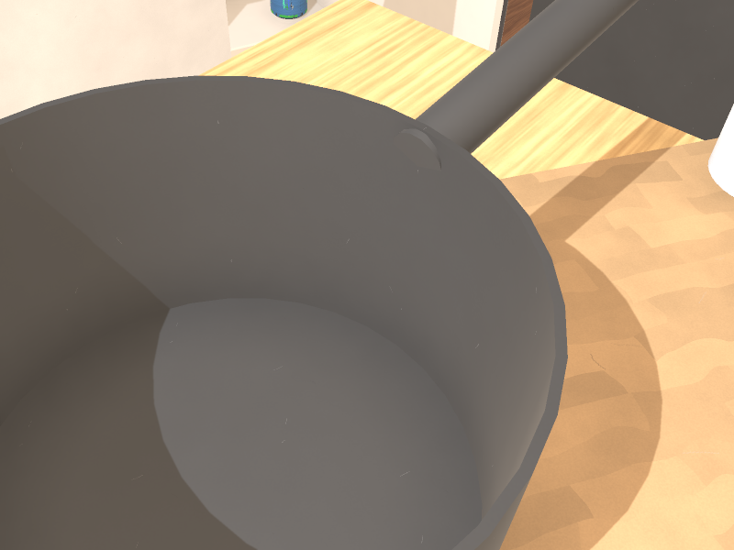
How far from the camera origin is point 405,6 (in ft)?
4.344

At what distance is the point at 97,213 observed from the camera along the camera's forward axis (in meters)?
0.289

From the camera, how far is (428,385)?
315 mm

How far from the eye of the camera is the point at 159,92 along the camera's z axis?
10.49 inches

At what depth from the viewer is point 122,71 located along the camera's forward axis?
625 mm

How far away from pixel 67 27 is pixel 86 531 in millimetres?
424

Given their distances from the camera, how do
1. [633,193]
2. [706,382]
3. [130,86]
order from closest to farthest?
[130,86] → [706,382] → [633,193]

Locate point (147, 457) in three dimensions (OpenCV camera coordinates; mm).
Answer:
(-83, 69, 288)

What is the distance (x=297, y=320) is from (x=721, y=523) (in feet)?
0.608

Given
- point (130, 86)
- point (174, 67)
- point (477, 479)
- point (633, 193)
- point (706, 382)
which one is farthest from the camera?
point (174, 67)

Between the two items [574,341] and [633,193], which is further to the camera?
[633,193]

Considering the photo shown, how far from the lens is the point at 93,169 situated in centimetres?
27.6

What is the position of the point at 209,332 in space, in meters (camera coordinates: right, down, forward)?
(-0.068, 0.025, 0.331)

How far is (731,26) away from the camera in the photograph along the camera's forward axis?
2.369 ft

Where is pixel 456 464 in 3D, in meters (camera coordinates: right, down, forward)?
(0.034, 0.072, 0.290)

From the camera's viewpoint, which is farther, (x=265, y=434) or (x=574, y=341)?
(x=574, y=341)

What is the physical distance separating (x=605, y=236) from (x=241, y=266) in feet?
0.606

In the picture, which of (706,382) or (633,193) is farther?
(633,193)

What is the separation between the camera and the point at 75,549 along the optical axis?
0.861ft

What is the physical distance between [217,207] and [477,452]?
14.0 cm

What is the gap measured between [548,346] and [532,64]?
118 mm

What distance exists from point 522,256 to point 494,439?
0.238ft

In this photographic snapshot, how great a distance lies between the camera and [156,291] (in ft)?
1.080
